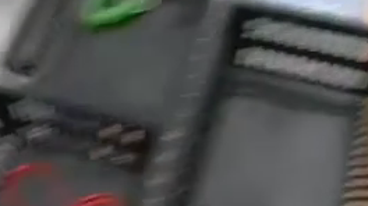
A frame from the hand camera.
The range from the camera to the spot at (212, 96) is 29 cm.
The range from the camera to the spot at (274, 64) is 31 cm.
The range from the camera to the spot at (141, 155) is 27 cm.
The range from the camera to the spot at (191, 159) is 27 cm.
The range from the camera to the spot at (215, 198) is 28 cm.
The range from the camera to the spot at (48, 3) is 29 cm.
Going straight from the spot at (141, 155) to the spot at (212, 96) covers 6 cm.
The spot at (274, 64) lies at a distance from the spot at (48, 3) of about 15 cm.
